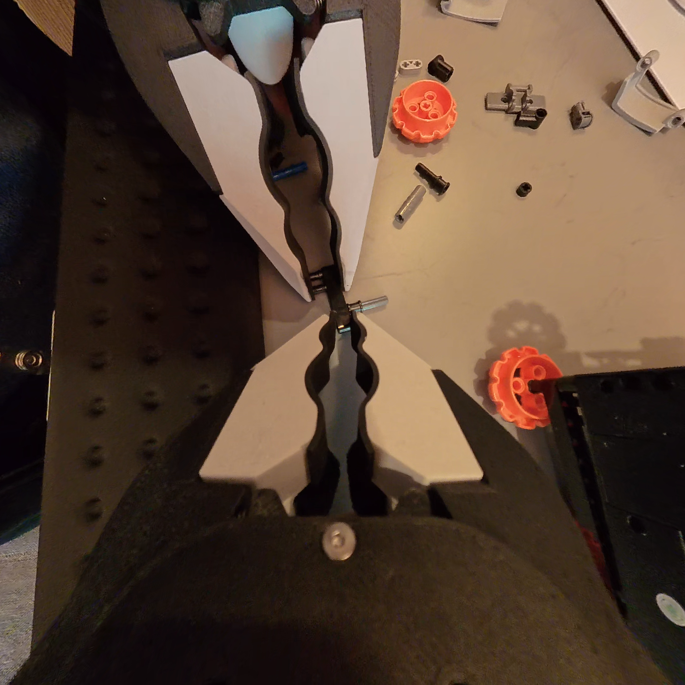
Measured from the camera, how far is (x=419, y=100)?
0.182m

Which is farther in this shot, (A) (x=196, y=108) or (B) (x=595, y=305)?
(B) (x=595, y=305)

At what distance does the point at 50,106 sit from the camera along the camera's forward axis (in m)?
0.166

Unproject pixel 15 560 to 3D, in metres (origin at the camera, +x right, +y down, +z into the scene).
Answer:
(-1.135, 0.755, 0.997)

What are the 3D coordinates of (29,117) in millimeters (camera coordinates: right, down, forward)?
(-165, -118, 151)

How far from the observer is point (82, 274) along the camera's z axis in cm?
14.3

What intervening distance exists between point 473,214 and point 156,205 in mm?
179

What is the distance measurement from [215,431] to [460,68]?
26.8 cm

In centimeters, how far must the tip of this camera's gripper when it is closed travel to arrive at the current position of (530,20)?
25.8

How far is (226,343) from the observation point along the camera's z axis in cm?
13.9

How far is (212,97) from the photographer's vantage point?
101mm

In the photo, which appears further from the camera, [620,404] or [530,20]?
[530,20]

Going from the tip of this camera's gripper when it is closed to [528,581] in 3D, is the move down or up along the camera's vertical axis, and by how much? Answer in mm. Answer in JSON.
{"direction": "down", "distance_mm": 52}

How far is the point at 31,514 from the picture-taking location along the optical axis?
6.72 inches

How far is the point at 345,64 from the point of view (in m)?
0.102

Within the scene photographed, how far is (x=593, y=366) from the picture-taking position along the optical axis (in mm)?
156

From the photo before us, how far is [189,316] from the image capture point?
0.460 feet

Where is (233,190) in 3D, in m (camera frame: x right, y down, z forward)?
(-0.045, -0.062, 0.117)

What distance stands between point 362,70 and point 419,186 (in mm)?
78

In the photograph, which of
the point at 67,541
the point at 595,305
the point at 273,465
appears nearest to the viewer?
the point at 273,465

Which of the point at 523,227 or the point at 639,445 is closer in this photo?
the point at 639,445

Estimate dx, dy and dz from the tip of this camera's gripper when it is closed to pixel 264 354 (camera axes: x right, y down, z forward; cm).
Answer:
(-4.3, 2.1, 0.3)

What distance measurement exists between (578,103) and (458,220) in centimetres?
11.3

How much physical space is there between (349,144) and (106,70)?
0.554 feet

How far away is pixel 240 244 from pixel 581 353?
0.639ft

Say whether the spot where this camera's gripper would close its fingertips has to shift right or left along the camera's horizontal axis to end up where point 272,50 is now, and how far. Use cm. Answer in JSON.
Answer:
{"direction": "left", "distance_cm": 2.8}

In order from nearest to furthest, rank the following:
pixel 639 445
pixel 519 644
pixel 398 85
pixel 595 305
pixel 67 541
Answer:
pixel 519 644, pixel 639 445, pixel 67 541, pixel 595 305, pixel 398 85
